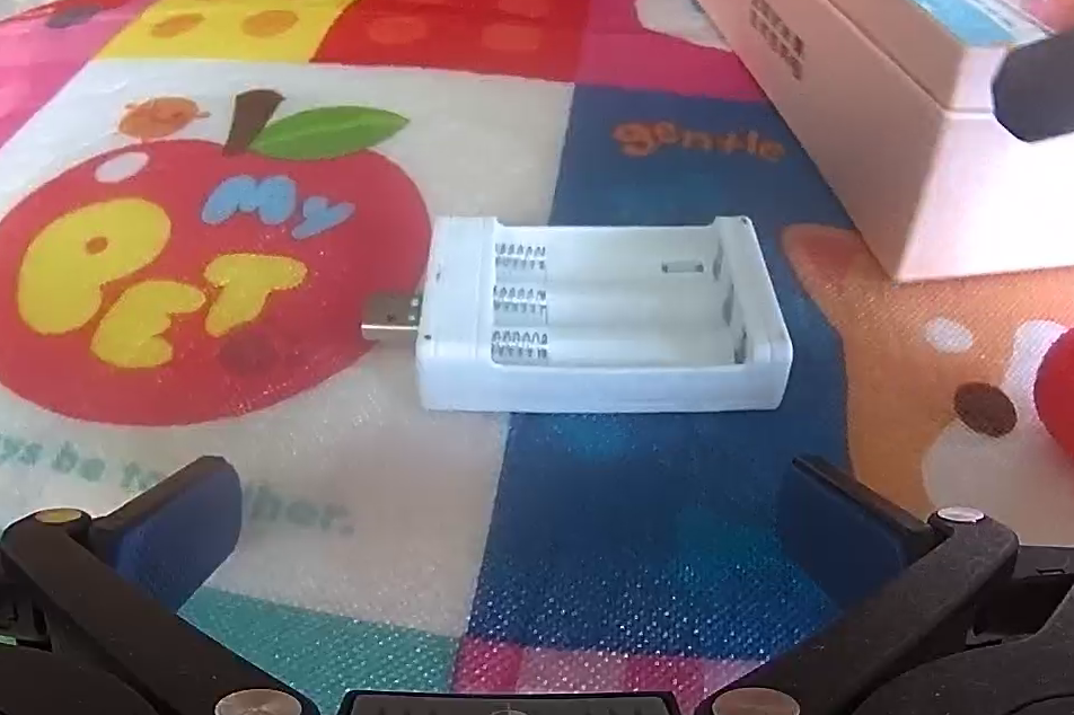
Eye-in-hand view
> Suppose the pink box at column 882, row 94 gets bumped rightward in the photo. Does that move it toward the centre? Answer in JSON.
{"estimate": "no"}
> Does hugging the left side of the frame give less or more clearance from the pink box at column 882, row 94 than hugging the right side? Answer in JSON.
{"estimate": "more"}
